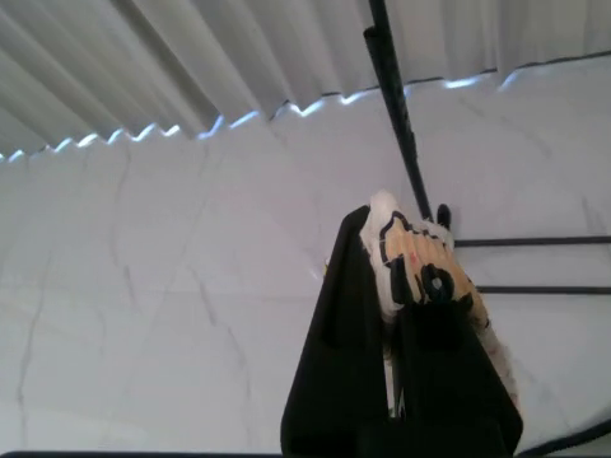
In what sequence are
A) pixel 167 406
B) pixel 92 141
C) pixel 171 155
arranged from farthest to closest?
pixel 92 141, pixel 171 155, pixel 167 406

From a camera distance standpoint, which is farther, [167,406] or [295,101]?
[295,101]

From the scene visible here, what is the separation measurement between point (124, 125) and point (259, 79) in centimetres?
82.9

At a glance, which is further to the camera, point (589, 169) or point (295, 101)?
point (295, 101)

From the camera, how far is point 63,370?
59.01 inches

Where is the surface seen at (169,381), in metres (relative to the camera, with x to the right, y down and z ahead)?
(-0.416, 0.473, 1.307)

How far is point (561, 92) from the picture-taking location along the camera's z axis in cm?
132.1

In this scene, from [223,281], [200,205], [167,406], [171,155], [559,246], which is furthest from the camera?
[171,155]

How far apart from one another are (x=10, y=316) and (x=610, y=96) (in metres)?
2.38

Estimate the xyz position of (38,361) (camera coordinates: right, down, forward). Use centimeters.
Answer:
(-96.6, 48.6, 157.0)

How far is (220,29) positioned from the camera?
61.03 inches

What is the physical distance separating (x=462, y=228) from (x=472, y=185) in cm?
16.6

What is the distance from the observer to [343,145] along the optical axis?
1589 millimetres

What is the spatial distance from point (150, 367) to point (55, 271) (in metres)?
0.78

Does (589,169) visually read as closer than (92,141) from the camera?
Yes

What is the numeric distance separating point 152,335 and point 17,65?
1.40 m

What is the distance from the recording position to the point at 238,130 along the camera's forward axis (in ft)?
6.20

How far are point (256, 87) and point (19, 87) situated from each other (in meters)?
1.18

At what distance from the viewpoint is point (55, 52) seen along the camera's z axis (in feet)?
5.97

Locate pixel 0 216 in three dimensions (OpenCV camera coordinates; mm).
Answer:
(-1570, -62, 2254)

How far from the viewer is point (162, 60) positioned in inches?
66.91

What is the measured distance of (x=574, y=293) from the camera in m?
0.98

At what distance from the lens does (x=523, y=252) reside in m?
1.08
